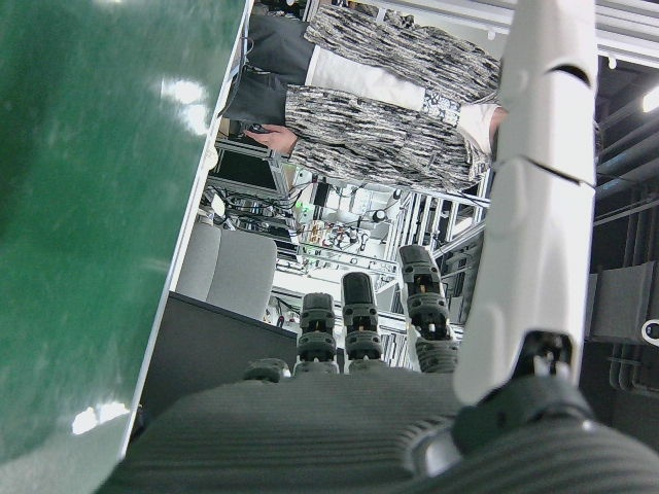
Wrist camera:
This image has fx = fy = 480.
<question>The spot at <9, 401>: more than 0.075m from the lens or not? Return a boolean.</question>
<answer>true</answer>
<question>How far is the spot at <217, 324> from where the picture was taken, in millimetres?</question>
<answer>504mm</answer>
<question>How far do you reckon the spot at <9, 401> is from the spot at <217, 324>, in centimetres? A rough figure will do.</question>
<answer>35cm</answer>
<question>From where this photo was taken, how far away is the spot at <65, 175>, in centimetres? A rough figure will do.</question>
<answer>16cm</answer>
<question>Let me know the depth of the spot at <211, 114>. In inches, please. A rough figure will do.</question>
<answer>12in</answer>
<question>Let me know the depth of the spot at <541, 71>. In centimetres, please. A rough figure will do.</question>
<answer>8cm</answer>
